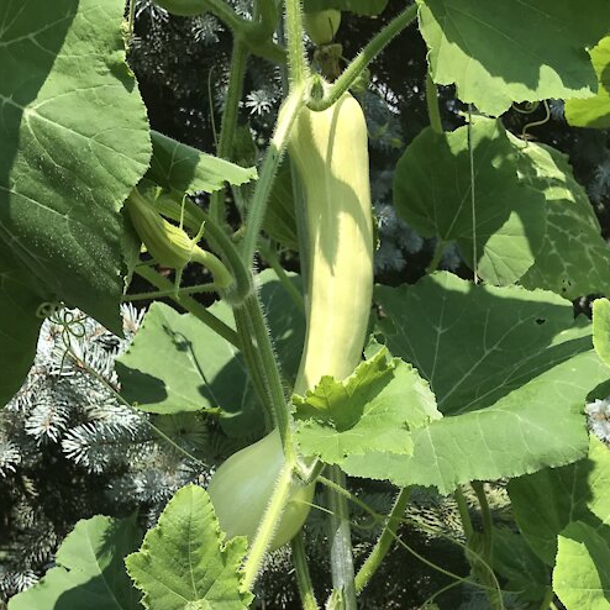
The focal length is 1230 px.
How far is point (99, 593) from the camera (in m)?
1.062
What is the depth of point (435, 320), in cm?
103.2
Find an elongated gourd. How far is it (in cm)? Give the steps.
Pixel: (327, 301)
Endpoints: (268, 547), (359, 105)
Apparent size = sqrt((359 - 268)^2 + (547 - 105)^2) = 451 px
Real size: about 32.1 cm
Depth = focal length * real size / apparent size = 1230 * 32.1 / 451 = 87.5 cm
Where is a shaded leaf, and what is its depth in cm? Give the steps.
Pixel: (488, 380)
Endpoints: (478, 285), (494, 474)
Apparent size = sqrt((494 - 478)^2 + (474 - 285)^2) = 190 px
Real size: about 14.6 cm
Depth = focal length * real size / apparent size = 1230 * 14.6 / 190 = 94.5 cm
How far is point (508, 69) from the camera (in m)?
0.810
